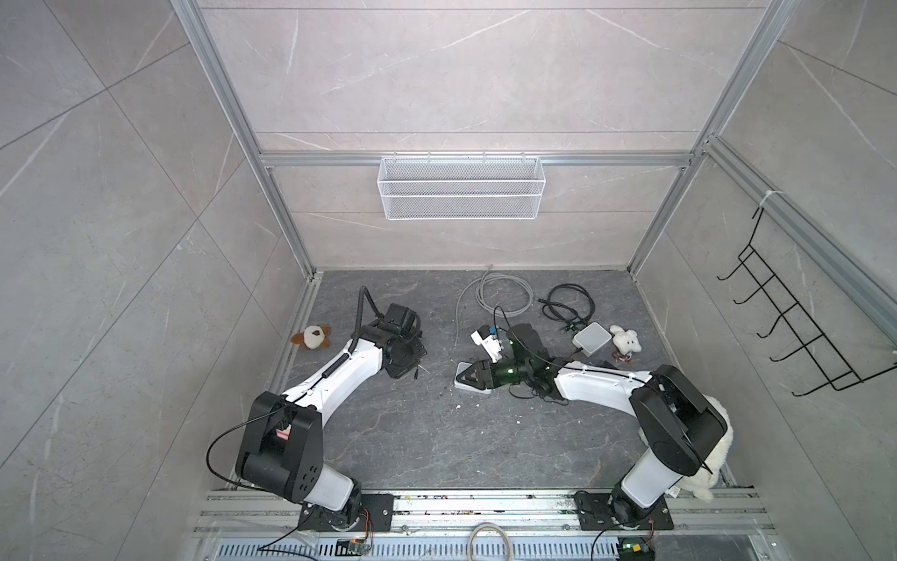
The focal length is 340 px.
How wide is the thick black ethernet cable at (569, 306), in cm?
17.0
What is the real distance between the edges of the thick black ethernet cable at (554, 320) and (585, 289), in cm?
17.5
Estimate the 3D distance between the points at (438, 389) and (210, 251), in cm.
64.8
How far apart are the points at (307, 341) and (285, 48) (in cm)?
72.9
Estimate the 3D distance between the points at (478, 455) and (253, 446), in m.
0.54
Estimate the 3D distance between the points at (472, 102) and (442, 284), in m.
0.57
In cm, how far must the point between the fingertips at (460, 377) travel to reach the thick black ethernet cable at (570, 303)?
49.8
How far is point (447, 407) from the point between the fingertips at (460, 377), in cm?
11.8
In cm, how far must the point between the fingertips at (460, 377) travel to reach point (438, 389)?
12.3
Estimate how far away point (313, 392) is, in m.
0.48
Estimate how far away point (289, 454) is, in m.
0.43
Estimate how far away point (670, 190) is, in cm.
102.5
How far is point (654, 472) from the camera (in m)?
0.56
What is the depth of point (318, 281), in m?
1.22
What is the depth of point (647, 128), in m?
0.90
